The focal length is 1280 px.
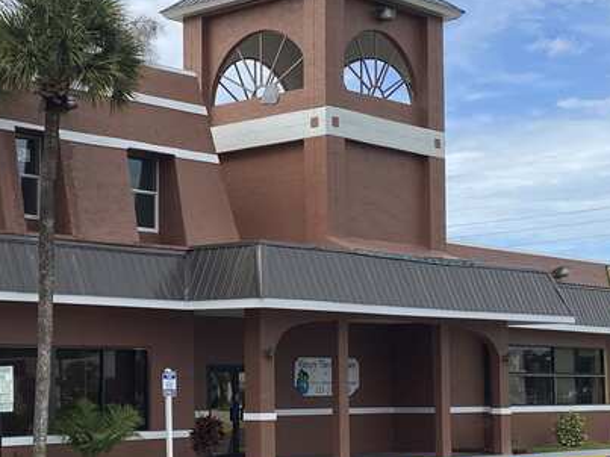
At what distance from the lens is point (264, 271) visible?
81.4ft

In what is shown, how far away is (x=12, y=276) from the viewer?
23.1 meters

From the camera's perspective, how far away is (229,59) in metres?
33.6

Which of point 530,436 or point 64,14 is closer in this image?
point 64,14

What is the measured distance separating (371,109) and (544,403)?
10290 mm

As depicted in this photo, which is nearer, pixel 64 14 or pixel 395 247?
pixel 64 14

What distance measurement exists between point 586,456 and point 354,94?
10663mm

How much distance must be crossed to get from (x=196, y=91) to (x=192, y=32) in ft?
13.5

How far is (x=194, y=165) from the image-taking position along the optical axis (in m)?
29.8

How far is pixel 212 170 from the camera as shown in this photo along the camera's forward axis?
30304mm

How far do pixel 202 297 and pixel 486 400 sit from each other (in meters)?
11.7

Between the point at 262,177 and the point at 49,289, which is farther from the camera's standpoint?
the point at 262,177

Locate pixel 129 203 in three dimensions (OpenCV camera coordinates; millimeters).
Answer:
(-3850, -549, 27915)

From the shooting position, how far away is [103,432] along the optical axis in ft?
79.5

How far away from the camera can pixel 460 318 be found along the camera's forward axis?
97.3ft

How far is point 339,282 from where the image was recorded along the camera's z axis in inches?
1036

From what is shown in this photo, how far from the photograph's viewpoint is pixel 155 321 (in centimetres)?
2673

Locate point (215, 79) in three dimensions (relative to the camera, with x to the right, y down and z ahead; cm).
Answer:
(-236, -394, 3378)

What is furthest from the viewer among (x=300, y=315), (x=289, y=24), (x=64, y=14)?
(x=289, y=24)

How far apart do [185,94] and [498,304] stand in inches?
351

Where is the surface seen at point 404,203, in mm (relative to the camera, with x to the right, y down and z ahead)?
(2599, -649, 33445)

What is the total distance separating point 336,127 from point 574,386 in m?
12.1

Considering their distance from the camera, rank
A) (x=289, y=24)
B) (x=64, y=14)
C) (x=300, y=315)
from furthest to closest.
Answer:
(x=289, y=24), (x=300, y=315), (x=64, y=14)
